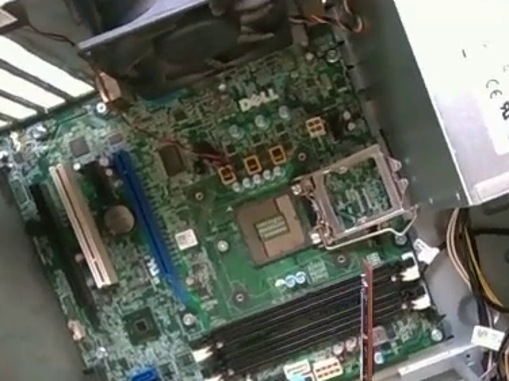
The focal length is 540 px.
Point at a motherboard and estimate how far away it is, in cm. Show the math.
Location: (207, 223)
Endpoints: (59, 299), (399, 177)
Apparent span = √((399 - 59)² + (299 - 177)²) = 361 px
True span ≈ 24.6 cm
Distance = focal length · true span / apparent span = 540 · 24.6 / 361 = 36.8 cm
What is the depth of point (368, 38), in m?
0.30
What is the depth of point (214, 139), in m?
0.36
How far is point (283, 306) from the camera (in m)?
0.36
